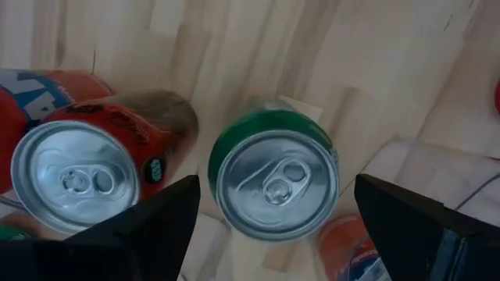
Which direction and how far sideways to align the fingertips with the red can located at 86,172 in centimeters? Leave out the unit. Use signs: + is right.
-8.1

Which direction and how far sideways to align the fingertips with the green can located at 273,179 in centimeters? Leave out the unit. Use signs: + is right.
-0.1

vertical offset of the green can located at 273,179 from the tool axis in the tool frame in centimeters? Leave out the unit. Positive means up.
+0.3

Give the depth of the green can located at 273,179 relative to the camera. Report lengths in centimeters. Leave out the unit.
11.0

